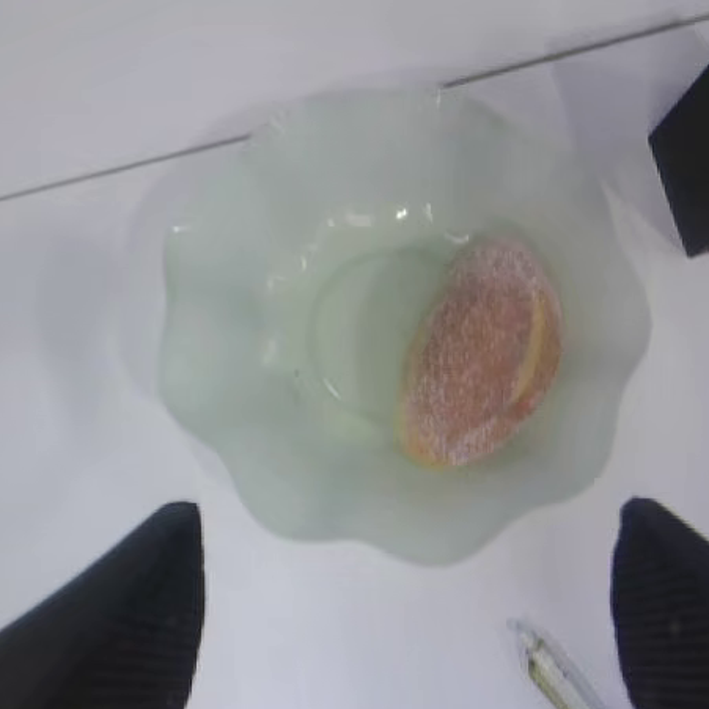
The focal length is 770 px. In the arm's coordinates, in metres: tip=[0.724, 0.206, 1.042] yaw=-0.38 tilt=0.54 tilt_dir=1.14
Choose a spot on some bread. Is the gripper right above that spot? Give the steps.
Bread: pixel (484, 352)
Where the gripper would land: (383, 508)
Offset right in the image: about 0.042 m
Offset up in the image: about 0.068 m
Image right, in the arm's axes = (cos(yaw), sin(yaw)) = (cos(-0.38), sin(-0.38)) = (0.929, -0.371)
Image up, in the arm's axes = (-sin(yaw), cos(yaw)) = (0.371, 0.929)
Move = offset right * image right + offset up * image up = 0.042 * (0.929, -0.371) + 0.068 * (0.371, 0.929) = (0.064, 0.048) m
Target = tip + move = (0.724, 0.206) + (0.064, 0.048) = (0.788, 0.254) m
Length of the move = sqrt(0.064^2 + 0.048^2) = 0.080 m
Lined up (within 0.02 m)? 0.080 >= 0.02, so no
